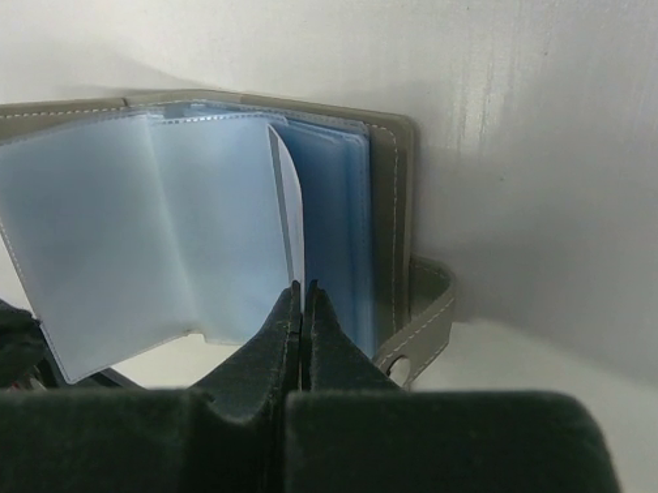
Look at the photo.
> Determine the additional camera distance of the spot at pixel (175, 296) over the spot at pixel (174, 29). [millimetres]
38
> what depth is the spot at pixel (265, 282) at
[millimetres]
182
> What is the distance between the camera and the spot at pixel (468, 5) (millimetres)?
109
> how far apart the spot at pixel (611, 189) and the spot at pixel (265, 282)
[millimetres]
113
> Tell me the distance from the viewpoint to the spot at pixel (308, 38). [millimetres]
136
